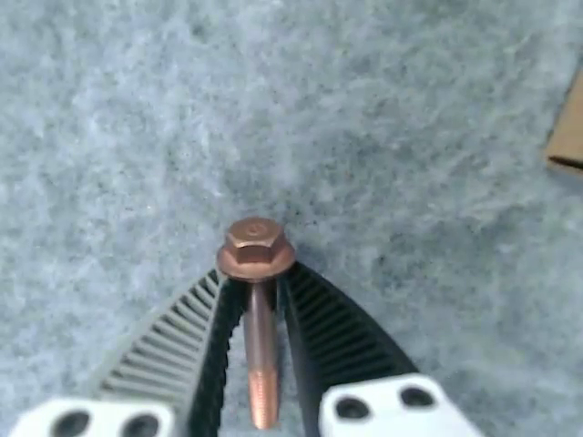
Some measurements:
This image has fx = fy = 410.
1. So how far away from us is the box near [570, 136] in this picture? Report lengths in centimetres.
11.4
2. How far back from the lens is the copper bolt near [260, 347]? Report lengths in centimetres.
12.4
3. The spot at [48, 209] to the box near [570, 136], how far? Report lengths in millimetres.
152
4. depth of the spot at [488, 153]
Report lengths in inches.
4.9
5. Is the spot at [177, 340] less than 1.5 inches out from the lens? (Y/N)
N.
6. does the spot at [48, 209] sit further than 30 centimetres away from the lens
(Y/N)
N.
